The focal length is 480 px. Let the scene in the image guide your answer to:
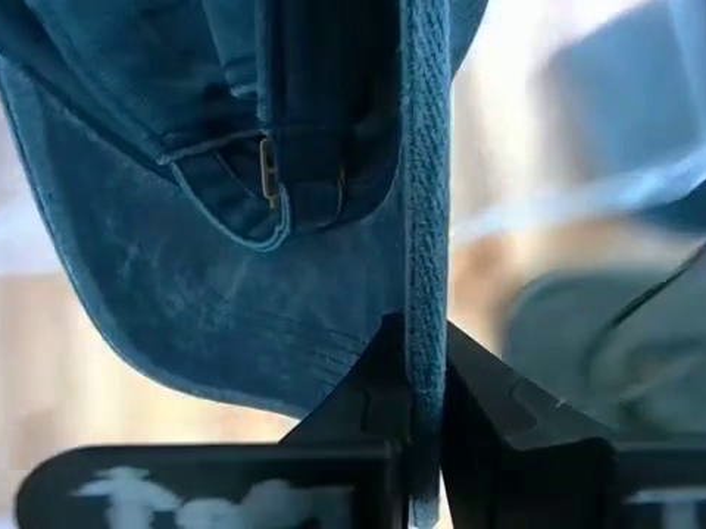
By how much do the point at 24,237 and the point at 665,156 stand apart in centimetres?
53.5

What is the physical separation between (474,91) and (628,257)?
195 millimetres

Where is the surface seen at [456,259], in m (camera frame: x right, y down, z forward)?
(0.086, -0.004, 0.394)

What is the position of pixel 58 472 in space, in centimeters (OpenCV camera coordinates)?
(-2.1, 1.5, 3.5)

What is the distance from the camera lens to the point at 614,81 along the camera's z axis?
40.1 cm

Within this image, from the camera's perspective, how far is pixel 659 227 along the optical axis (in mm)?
384

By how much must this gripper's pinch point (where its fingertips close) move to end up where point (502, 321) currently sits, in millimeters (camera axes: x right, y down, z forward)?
(105, 28, 275)

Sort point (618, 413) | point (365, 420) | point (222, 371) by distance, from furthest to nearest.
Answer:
point (618, 413) → point (222, 371) → point (365, 420)

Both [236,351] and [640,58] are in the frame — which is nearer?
[236,351]

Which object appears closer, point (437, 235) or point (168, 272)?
point (437, 235)

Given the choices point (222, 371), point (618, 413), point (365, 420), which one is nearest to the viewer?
point (365, 420)

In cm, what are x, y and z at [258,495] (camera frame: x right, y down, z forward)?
(-0.7, 1.7, 3.5)

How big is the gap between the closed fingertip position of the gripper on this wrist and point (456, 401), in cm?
3.3

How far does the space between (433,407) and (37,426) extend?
41.5 cm

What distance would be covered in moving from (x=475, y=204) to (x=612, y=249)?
0.410 ft

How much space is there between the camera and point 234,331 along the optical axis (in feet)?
0.578

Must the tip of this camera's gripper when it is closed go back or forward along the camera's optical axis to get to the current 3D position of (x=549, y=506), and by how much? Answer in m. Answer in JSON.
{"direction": "back", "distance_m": 0.063}

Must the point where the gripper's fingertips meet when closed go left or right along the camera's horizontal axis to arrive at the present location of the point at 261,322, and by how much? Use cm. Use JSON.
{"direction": "left", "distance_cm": 5.0}

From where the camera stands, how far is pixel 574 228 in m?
0.400

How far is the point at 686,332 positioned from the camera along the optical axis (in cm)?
37.2

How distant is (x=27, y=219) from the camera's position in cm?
40.5

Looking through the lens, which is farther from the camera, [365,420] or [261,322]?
[261,322]

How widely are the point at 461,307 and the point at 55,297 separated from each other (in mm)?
329

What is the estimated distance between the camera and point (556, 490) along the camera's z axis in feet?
0.144

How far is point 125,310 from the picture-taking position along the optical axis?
17.8cm

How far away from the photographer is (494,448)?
59mm

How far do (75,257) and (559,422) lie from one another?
17.0 cm
